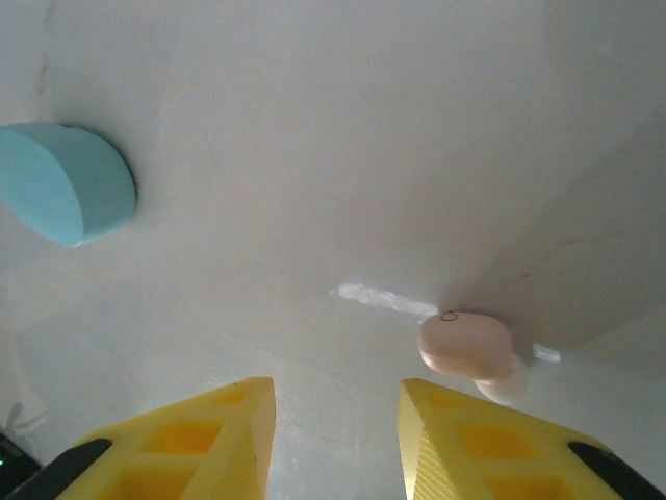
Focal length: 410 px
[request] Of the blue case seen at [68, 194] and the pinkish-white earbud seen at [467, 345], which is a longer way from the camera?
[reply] the blue case
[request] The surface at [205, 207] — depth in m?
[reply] about 0.135 meters
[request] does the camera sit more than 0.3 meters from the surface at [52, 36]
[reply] no
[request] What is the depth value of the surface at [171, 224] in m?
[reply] about 0.149 meters
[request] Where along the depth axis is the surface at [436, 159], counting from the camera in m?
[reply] about 0.089 meters
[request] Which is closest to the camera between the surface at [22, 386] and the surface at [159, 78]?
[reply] the surface at [159, 78]
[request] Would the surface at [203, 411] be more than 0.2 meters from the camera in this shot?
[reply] no
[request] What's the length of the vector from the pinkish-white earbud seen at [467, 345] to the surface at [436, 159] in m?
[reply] about 0.042 meters
